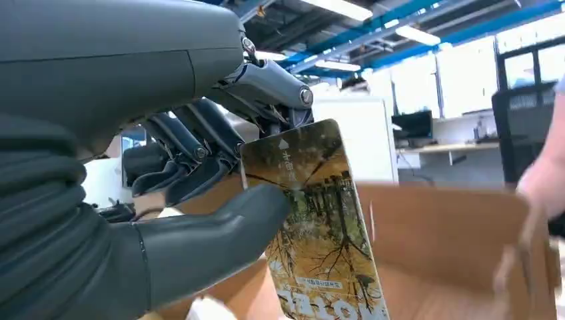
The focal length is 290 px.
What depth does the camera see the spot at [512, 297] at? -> Roughly 126 mm.
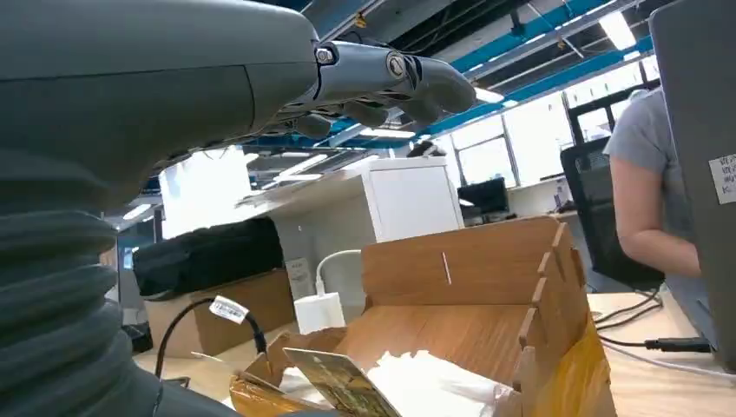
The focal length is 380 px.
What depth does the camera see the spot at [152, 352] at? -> Roughly 834 mm.
